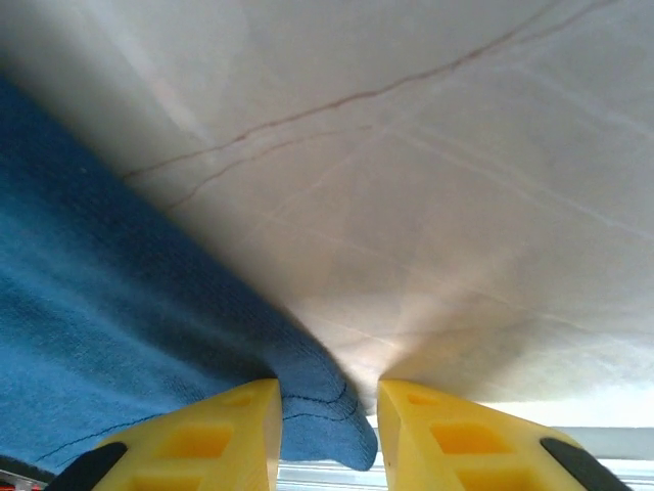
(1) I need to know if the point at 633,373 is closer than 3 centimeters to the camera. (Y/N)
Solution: N
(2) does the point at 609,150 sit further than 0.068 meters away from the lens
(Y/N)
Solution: N
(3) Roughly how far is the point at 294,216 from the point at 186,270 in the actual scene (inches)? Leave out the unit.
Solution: 0.9
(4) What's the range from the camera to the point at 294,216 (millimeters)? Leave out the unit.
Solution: 53
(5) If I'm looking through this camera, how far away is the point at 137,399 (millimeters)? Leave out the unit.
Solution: 98
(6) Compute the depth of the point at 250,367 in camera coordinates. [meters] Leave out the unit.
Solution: 0.084
